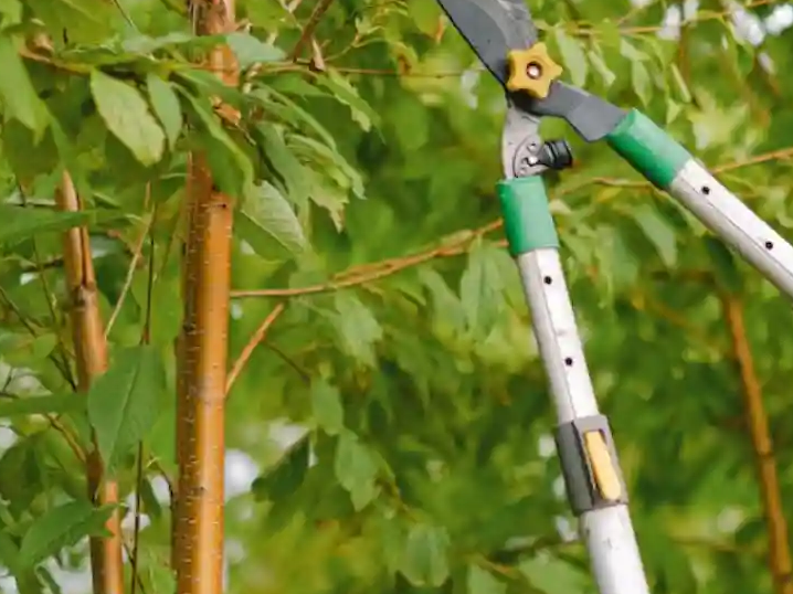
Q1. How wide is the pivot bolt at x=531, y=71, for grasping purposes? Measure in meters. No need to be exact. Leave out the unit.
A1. 0.04

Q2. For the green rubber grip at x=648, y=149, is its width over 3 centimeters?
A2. yep

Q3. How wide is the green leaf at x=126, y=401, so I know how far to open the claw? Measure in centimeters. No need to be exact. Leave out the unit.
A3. 6

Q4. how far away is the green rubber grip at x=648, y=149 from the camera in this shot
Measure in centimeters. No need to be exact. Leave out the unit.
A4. 158

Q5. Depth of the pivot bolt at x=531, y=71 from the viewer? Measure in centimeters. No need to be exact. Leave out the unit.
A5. 159

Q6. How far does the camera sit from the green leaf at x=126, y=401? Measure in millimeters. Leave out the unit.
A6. 1596

